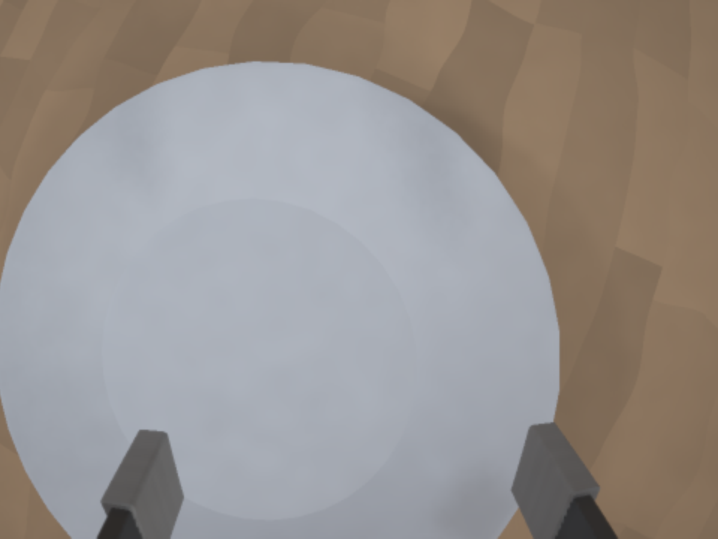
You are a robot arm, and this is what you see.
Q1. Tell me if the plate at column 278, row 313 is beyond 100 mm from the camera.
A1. yes

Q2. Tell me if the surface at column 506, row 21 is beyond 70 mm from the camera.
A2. yes

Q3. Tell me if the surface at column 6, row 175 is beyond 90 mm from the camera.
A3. yes

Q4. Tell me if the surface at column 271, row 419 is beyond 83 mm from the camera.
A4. yes

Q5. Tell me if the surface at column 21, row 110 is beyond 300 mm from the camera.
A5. no

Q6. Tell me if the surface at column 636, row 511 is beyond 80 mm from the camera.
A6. yes

